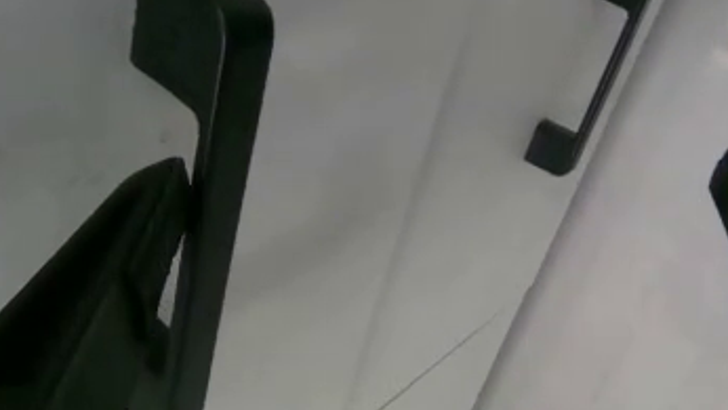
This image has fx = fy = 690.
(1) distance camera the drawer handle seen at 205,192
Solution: 11.7 cm
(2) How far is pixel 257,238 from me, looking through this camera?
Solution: 19.2 cm
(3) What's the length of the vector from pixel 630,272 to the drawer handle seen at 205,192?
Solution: 45.7 cm
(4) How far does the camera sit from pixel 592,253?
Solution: 51.9 cm
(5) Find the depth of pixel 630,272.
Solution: 51.0 cm
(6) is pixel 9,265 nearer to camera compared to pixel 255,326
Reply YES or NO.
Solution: YES
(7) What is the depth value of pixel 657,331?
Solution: 51.2 cm
